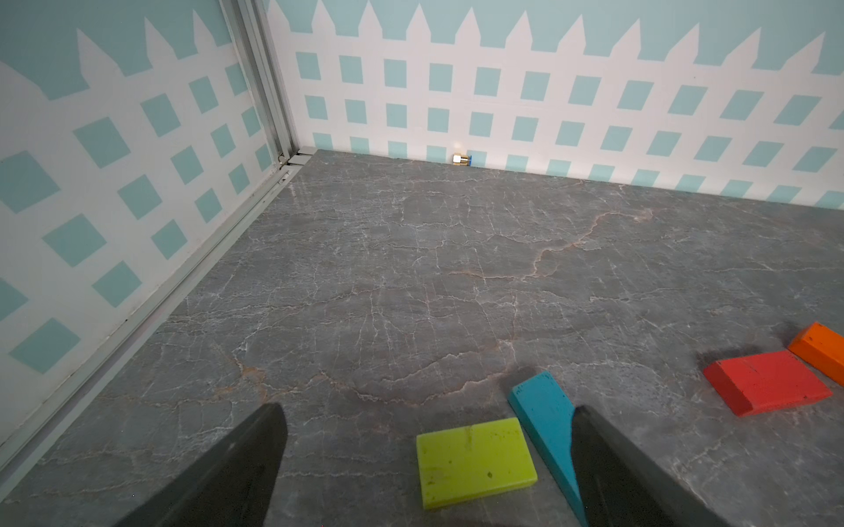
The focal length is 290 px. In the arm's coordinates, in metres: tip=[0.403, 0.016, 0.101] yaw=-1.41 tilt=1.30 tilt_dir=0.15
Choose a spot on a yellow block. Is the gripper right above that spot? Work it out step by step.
Yellow block: pixel (476, 462)
Where the gripper would land: (419, 486)
Gap right in the picture ≈ 0.030 m
Gap up in the picture ≈ 0.010 m
Picture right, in the arm's axes = (cos(yaw), sin(yaw)) = (cos(-1.41), sin(-1.41)) = (0.160, -0.987)
Picture up, in the arm's axes = (-sin(yaw), cos(yaw)) = (0.987, 0.160)
Move = gap right × picture right + gap up × picture up = 0.030 × (0.160, -0.987) + 0.010 × (0.987, 0.160) = (0.015, -0.028) m
New position = tip + move = (0.403, 0.016) + (0.015, -0.028) = (0.418, -0.012) m
Length of the move = √(0.015² + (-0.028)²) = 0.032 m
Lined up (within 0.02 m)? 0.032 ≥ 0.02, so no
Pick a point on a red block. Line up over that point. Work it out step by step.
Red block: pixel (763, 383)
Where the gripper would land: (419, 486)
Gap right in the picture ≈ 0.223 m
Gap up in the picture ≈ 0.053 m
Picture right, in the arm's axes = (cos(yaw), sin(yaw)) = (cos(-1.41), sin(-1.41)) = (0.160, -0.987)
Picture up, in the arm's axes = (-sin(yaw), cos(yaw)) = (0.987, 0.160)
Move = gap right × picture right + gap up × picture up = 0.223 × (0.160, -0.987) + 0.053 × (0.987, 0.160) = (0.088, -0.212) m
New position = tip + move = (0.403, 0.016) + (0.088, -0.212) = (0.491, -0.196) m
Length of the move = √(0.088² + (-0.212)²) = 0.230 m
Lined up already (within 0.02 m)? 0.230 ≥ 0.02, so no
